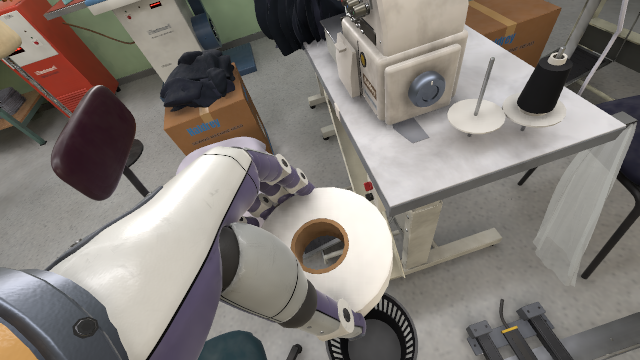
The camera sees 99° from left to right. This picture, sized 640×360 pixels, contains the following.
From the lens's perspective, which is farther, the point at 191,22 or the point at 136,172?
the point at 191,22

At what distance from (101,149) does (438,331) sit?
4.405 ft

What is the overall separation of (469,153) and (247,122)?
3.692ft

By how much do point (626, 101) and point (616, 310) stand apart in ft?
2.489

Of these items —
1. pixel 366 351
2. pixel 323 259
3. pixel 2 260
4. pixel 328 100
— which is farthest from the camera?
pixel 2 260

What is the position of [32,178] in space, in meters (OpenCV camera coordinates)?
(-2.401, -0.013, 2.297)

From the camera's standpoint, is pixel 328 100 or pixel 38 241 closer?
pixel 328 100

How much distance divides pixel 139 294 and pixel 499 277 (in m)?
1.408

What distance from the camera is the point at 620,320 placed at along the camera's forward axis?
996 millimetres

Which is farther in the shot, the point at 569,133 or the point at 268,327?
the point at 268,327

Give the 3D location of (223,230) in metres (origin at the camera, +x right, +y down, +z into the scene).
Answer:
(-0.034, 0.018, 0.097)

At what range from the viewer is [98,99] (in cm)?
87.7

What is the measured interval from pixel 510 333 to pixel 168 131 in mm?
1687

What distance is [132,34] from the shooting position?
2254 mm

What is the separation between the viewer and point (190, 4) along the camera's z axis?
8.047 ft

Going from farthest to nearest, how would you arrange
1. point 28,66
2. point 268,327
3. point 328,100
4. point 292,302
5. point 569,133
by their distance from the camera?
point 28,66
point 268,327
point 328,100
point 569,133
point 292,302

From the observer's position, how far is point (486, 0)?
1469 millimetres

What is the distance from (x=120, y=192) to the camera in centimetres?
196.9

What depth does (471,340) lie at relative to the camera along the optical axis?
3.406 ft

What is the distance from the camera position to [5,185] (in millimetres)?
2314

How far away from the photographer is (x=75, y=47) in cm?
249.3

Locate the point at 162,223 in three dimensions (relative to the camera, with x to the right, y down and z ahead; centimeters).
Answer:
(-4.5, 1.2, 7.9)

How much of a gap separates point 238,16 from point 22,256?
2687 millimetres
